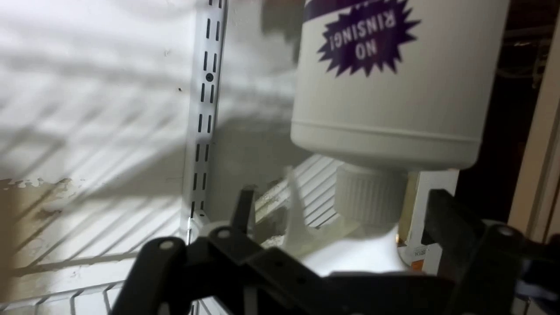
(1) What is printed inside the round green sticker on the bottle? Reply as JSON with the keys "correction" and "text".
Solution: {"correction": "The printed shape is a purple starburst, not a round green sticker.", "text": "NO RINSING!"}
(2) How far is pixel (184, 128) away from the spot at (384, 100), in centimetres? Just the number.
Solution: 26.4
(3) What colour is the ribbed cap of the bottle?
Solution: The ribbed cap is white.
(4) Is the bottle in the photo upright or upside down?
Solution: The bottle is upside down, with its cap pointing downward.
